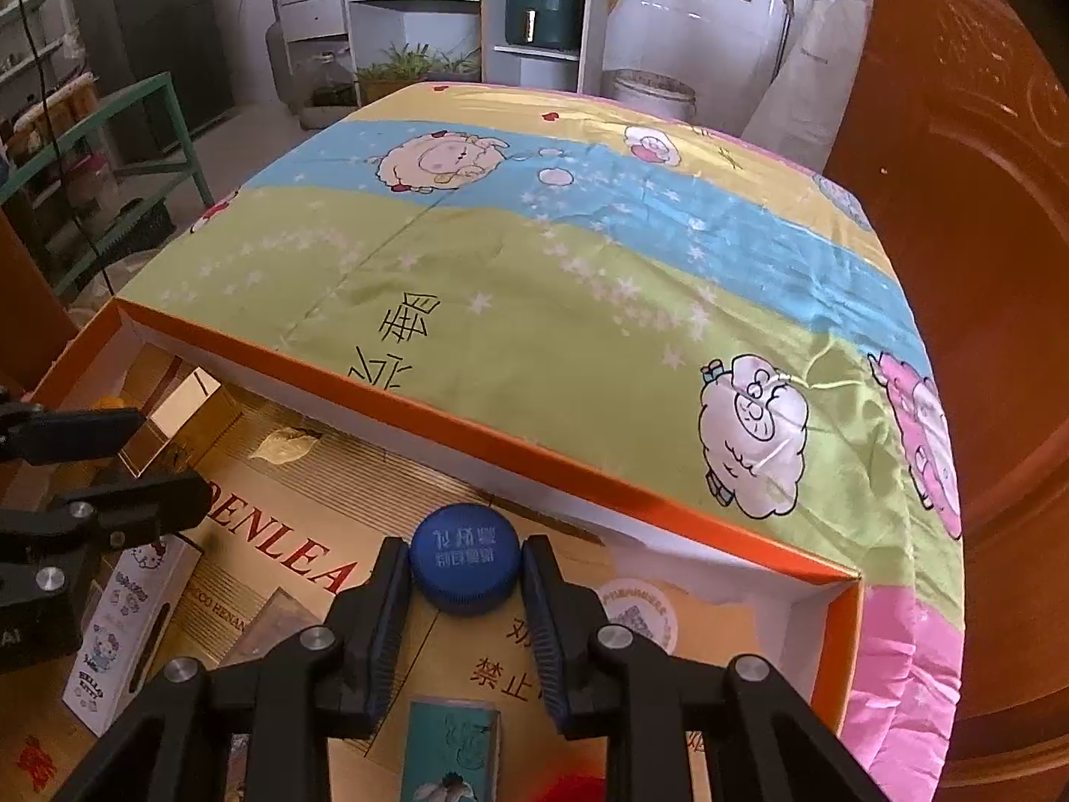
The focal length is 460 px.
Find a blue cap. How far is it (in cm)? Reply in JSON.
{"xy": [463, 549], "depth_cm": 11.5}
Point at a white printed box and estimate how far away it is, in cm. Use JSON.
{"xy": [150, 576], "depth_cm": 11.4}
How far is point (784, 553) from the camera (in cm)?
9.8
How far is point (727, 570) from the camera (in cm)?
11.2
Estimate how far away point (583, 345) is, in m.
0.174
